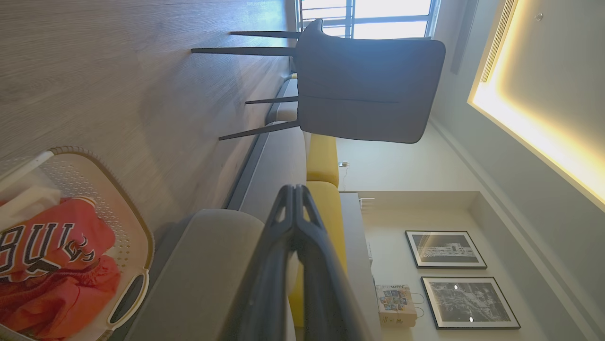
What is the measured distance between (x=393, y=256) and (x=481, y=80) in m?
2.458

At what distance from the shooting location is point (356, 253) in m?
1.802

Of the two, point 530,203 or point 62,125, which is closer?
point 62,125

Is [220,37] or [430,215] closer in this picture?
[220,37]

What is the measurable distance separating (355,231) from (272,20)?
2198 mm

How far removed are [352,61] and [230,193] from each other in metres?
0.835

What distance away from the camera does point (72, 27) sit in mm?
435

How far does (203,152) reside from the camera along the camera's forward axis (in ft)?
3.102

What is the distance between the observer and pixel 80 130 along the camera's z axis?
0.458m

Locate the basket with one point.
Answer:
(130,236)

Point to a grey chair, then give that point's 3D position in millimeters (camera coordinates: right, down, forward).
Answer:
[368, 90], at (253, -272, 850)

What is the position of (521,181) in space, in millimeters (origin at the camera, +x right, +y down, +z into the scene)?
(2184, 178, 2182)

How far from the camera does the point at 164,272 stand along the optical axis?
53.6 centimetres

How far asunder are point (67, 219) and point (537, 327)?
2.780 meters

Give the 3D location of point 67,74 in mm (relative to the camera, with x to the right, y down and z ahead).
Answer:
(-456, -176, 431)

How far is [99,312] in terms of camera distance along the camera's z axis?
0.376 meters

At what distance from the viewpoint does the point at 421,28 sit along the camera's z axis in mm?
3403

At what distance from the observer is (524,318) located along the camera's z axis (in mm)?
1682
